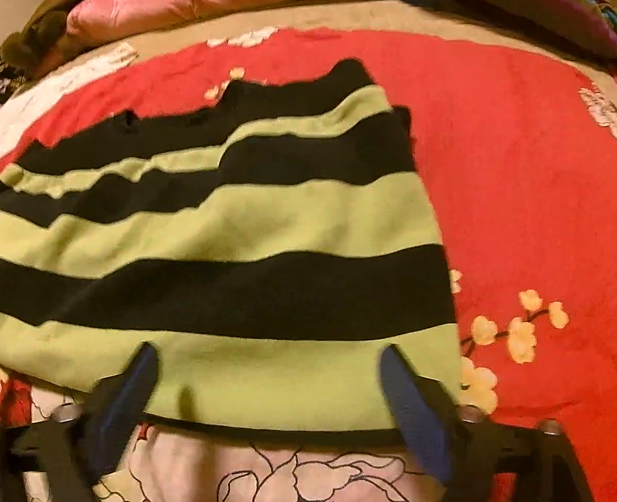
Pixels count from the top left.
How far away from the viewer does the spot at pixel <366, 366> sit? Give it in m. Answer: 0.123 metres
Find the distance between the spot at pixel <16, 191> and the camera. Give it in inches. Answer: 8.4 inches
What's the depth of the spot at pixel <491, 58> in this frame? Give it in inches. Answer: 11.7 inches
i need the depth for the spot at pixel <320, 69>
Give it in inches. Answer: 11.3 inches
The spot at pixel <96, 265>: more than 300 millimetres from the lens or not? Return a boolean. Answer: false
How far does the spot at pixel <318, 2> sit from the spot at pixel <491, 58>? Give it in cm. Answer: 39.9 centimetres
